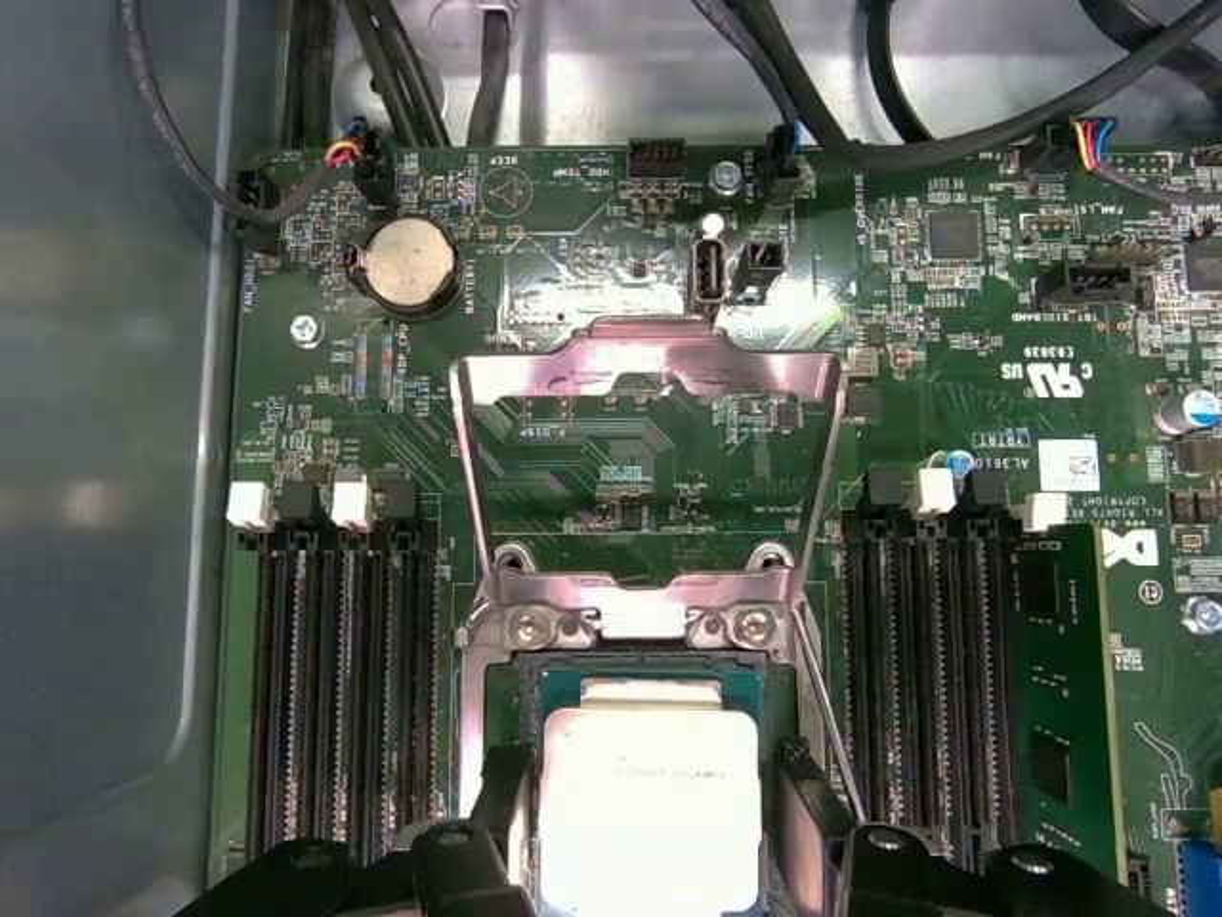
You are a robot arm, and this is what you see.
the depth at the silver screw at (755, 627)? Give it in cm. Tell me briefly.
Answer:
The camera is 15.6cm from the silver screw at (755, 627).
